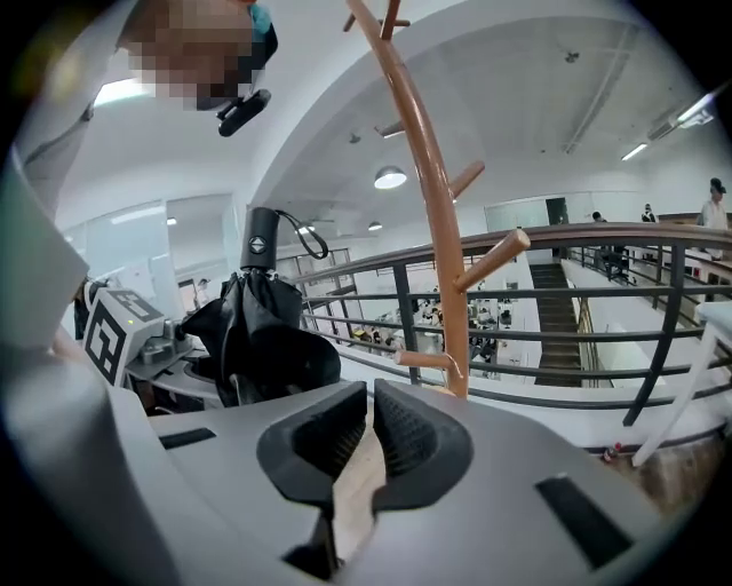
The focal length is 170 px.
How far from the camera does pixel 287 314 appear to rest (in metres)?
0.137

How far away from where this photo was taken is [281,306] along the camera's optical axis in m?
0.137

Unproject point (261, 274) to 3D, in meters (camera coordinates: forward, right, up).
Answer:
(0.138, -0.096, 0.018)

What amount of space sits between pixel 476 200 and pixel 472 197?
0.208 meters

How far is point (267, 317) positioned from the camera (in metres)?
0.117

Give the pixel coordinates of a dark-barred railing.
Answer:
(572, 246)

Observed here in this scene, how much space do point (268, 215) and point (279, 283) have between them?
0.074m

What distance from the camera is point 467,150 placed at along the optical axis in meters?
3.477

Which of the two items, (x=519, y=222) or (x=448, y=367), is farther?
(x=519, y=222)

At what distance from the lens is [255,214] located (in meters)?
0.146

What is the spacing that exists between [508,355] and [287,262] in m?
7.516

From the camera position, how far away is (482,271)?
0.151m

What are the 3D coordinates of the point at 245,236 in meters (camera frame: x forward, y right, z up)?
(0.144, -0.122, 0.057)

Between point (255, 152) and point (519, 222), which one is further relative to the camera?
point (519, 222)

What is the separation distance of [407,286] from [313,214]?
5.247 m

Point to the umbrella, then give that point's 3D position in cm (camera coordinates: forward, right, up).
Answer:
(257,333), at (11.3, -8.2, -2.9)

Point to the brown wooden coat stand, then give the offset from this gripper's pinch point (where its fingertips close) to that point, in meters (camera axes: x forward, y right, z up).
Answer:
(440,242), offset (0.076, 0.088, 0.112)

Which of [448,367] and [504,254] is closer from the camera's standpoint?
[504,254]

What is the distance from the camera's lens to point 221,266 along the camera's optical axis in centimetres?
374.2

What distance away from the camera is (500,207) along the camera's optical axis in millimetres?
4946
